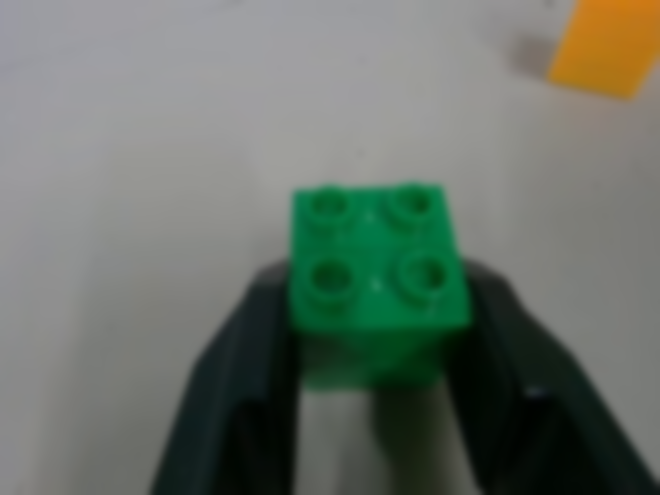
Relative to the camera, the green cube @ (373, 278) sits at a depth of 0.077m.
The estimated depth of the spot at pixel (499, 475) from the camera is 0.067m.
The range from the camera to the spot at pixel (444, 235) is 0.083m.
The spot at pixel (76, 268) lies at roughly 0.118m from the camera.
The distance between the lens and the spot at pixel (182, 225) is 0.124m.
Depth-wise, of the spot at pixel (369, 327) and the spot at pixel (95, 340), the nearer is the spot at pixel (369, 327).
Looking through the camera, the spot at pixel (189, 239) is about 0.120m away.
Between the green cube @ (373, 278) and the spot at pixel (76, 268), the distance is 0.092m.
